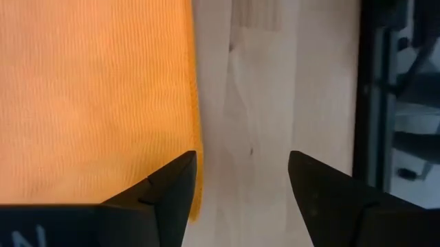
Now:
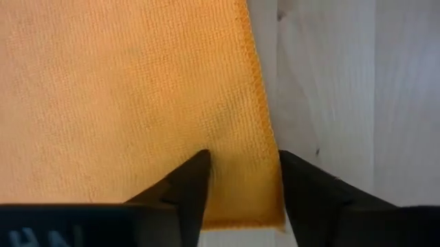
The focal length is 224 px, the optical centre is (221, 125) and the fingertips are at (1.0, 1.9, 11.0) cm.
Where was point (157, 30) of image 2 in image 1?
[122, 52]
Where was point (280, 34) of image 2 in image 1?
[230, 62]
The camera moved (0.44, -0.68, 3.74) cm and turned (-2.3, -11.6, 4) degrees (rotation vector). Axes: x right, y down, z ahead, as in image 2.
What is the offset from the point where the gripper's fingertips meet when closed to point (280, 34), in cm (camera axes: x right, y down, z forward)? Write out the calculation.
In image 1: (230, 62)
Lens distortion: small
Without the rotation = (230, 62) rotated by (2.3, 11.6, -4) degrees = (272, 48)
Parallax in y = 48 - 34 = 14 px
Pixels from centre = 48 - 125 = -77 px
Depth = (focal length · move down - pixels from centre · move ahead) / parallax = (224 · (-0.68) - (-77) · 3.74) / 14 = (-152.32 - (-287.98)) / 14 = 135.66 / 14 = 9.7 cm
Right of the camera = (x - centre x) · depth / focal length = (280 - 221) · 9.7 / 224 = 2.6 cm
Down from the camera = (y - centre y) · depth / focal length = (34 - 125) · 9.7 / 224 = -3.9 cm
From the fingertips = (right, down, depth) - fingertips = (2.6, -3.9, 9.7) - (1.0, 1.9, 11.0) = (1.6, -5.8, -1.3) cm
Between the fingers? no
